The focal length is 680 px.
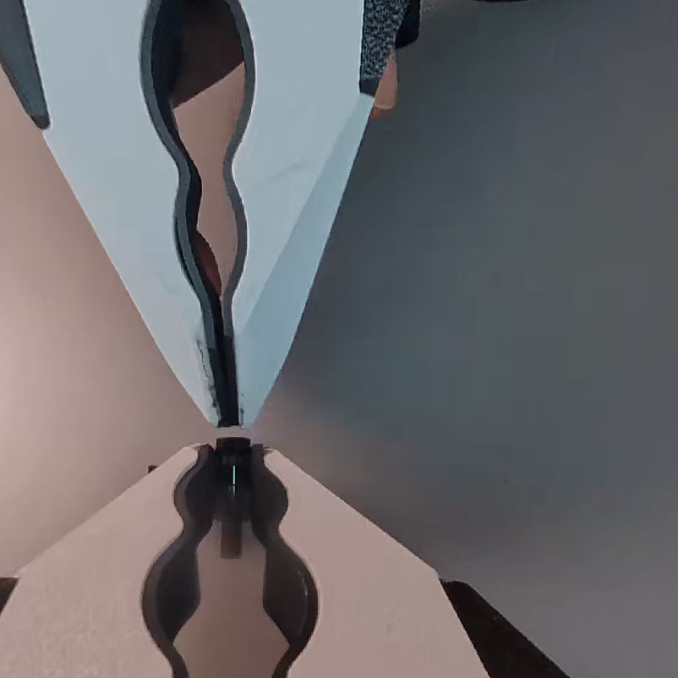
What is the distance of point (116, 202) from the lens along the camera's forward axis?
0.435 feet

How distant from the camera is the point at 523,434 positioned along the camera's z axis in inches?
6.71

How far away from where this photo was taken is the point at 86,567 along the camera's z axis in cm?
8.8

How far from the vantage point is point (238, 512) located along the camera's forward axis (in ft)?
0.520

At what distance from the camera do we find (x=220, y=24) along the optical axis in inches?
7.20
